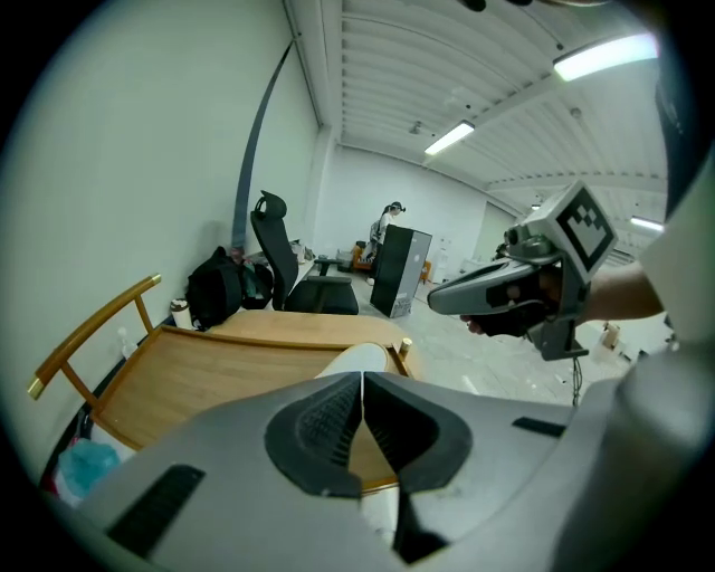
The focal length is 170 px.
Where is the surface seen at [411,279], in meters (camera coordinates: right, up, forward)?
(0.604, 0.082, 1.968)

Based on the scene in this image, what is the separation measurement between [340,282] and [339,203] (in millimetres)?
3204

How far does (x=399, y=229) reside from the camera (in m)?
1.806

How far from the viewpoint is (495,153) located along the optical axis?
2058mm

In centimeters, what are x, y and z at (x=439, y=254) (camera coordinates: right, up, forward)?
(194.3, 81.0, 391.7)

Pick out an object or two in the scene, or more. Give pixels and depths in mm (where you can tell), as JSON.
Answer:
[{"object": "black computer tower", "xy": [397, 274], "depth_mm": 1888}, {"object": "person", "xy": [391, 218], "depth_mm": 2893}, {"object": "black office chair", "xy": [289, 279]}, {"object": "black backpack", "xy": [218, 292], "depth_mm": 677}, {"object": "slipper", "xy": [363, 359], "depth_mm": 361}]

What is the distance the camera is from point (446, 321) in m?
2.196

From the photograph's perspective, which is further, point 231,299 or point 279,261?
point 279,261

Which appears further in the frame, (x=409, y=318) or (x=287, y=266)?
(x=409, y=318)

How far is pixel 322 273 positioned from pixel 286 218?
1052mm

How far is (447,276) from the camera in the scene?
433.7 cm

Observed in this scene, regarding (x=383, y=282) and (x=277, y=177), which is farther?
(x=383, y=282)

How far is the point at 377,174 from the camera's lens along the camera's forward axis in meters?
3.382

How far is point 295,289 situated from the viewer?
127.1cm

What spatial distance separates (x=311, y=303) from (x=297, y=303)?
97mm

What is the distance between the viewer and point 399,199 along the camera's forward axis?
3600 mm

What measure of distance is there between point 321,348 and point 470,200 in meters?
5.106

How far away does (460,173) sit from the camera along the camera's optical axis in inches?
130.90
